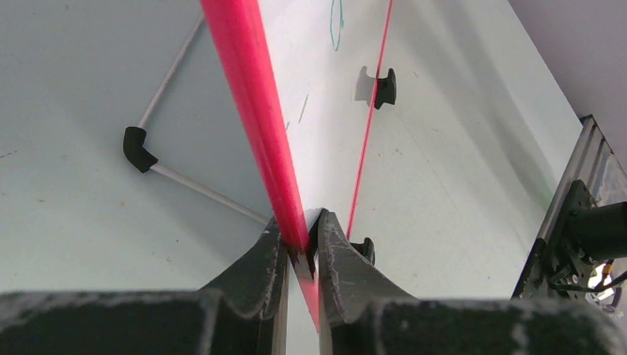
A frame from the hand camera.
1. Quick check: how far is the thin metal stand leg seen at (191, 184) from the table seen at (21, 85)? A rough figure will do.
about 4 in
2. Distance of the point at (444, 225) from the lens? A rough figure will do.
about 14 in
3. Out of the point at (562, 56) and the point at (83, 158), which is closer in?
the point at (83, 158)
